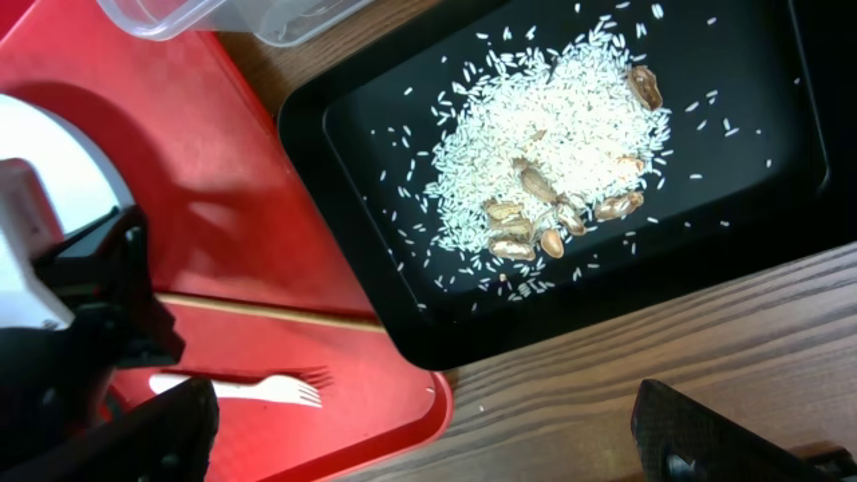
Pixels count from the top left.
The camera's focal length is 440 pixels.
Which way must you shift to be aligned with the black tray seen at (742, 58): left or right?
right

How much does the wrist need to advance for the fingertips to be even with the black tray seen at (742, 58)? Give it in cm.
roughly 17 cm

